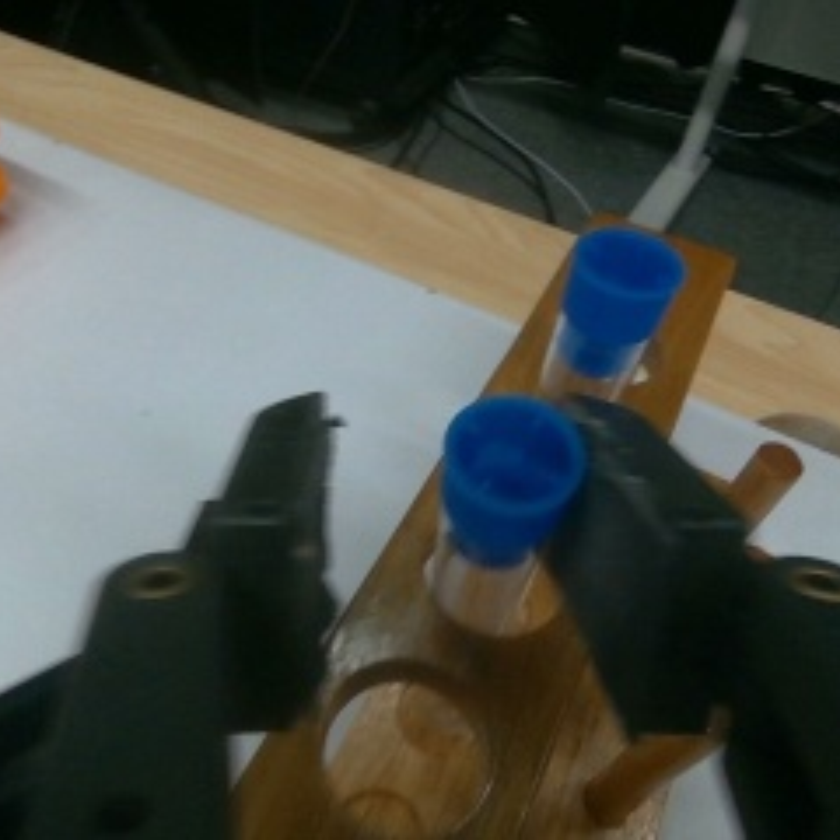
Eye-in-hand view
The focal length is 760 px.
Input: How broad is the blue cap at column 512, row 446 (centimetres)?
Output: around 1.4 centimetres
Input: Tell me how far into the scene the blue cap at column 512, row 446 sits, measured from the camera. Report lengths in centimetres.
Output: around 8.0 centimetres
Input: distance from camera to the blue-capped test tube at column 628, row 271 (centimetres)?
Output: around 11.4 centimetres
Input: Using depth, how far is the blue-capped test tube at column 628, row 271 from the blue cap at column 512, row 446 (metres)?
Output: around 0.049 metres
